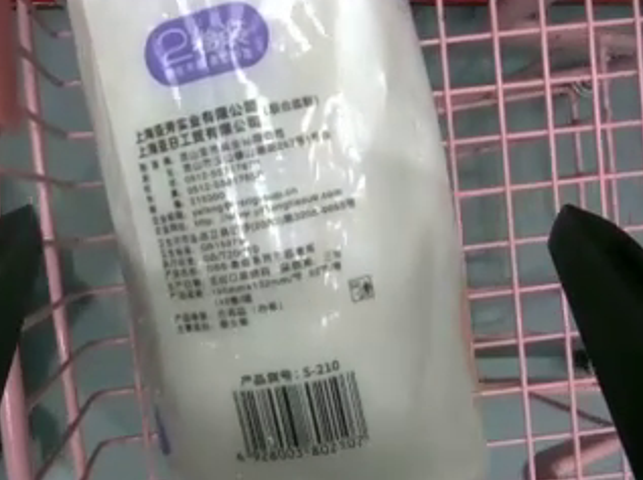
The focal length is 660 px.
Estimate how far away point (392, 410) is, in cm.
14.5
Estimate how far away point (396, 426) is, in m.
0.146
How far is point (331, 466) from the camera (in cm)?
14.7
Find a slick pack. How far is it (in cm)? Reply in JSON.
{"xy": [284, 355], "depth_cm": 14.3}
